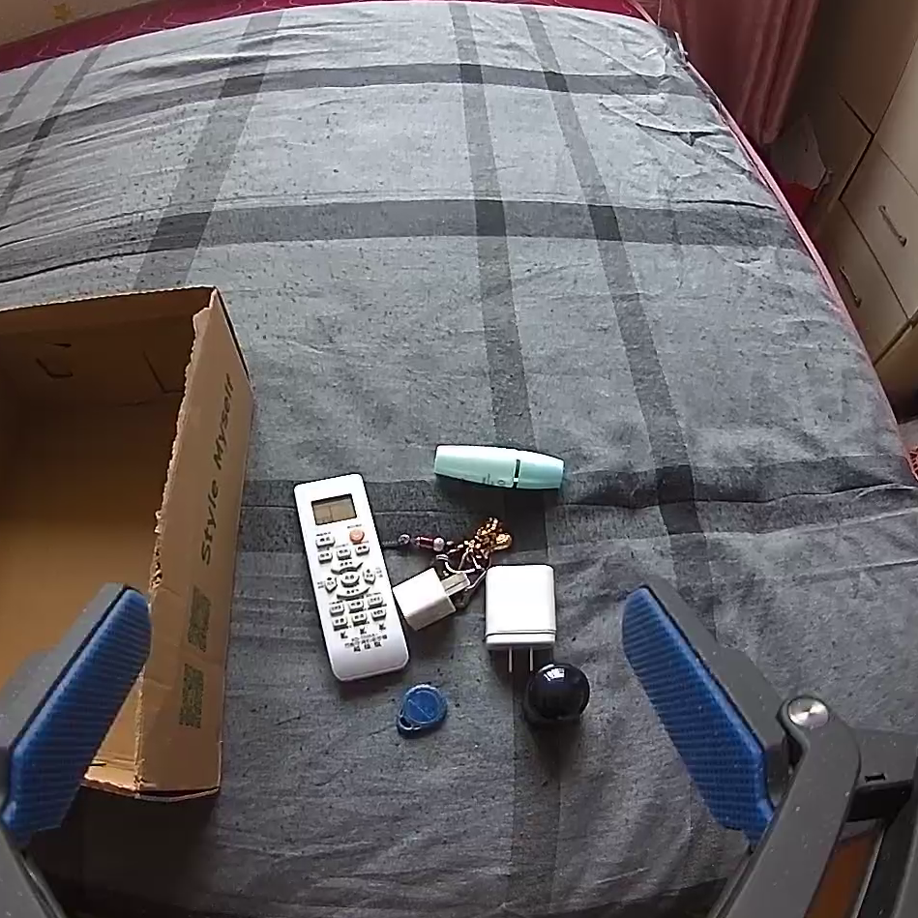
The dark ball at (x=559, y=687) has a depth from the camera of 0.300 m.
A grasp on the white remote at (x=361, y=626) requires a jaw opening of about 0.046 m.
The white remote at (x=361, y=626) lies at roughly 0.345 m from the camera.
